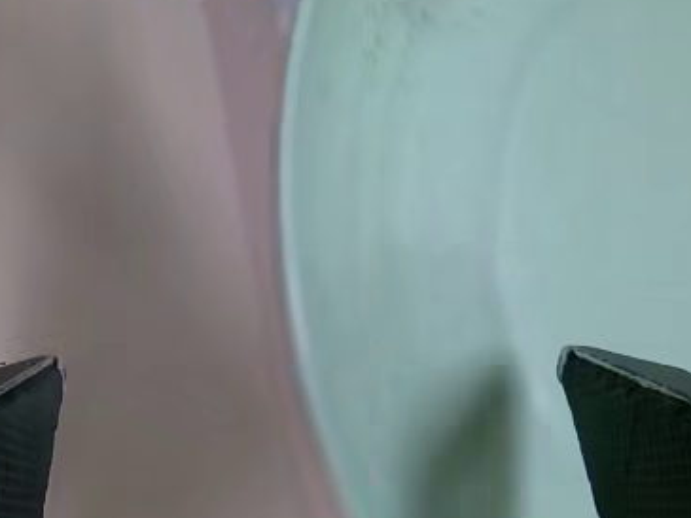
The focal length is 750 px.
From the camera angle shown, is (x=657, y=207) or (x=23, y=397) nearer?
(x=23, y=397)

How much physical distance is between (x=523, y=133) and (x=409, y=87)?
0.077 feet

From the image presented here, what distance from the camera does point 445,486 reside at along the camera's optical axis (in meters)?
0.104

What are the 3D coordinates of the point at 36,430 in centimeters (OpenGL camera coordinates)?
(-3.8, -2.1, -8.6)

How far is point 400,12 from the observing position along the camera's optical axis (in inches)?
4.53

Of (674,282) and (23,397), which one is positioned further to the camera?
(674,282)

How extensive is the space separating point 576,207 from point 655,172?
0.017 metres

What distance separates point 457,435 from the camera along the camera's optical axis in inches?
4.29

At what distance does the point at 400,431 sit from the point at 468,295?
0.085 ft

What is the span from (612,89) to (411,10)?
4.1 cm

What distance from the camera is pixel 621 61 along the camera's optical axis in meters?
0.137

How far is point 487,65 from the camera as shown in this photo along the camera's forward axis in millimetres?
125

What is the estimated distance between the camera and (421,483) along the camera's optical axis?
10.3cm

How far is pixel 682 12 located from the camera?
0.142m

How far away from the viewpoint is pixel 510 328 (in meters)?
0.121

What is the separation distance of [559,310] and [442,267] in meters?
0.024

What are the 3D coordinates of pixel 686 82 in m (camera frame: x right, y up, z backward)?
(0.058, 0.030, -0.141)

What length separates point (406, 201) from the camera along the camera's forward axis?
4.46 inches

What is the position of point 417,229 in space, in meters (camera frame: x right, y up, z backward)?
(0.010, 0.004, -0.114)

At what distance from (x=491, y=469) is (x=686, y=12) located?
8.8 centimetres
